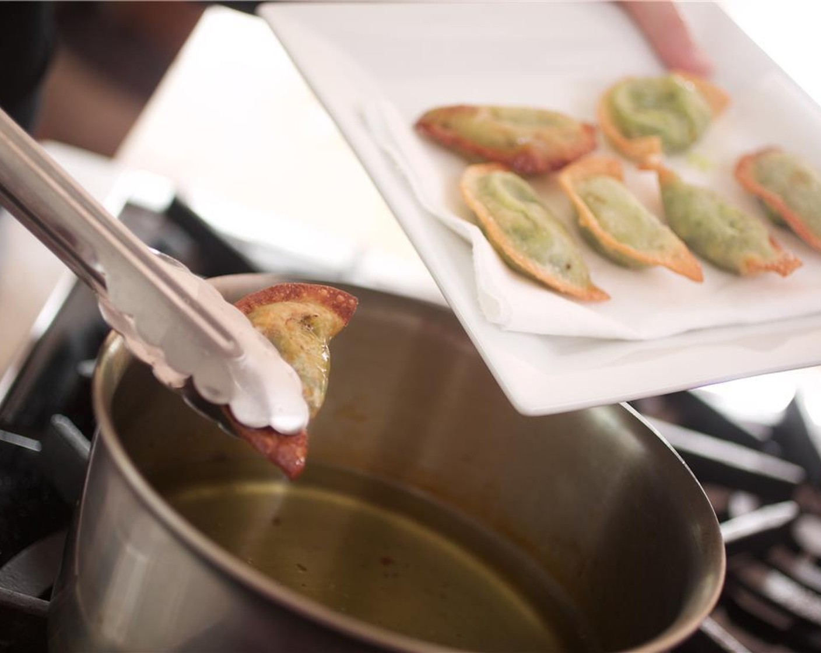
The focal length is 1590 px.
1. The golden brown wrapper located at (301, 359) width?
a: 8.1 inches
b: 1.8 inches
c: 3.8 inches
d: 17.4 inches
b
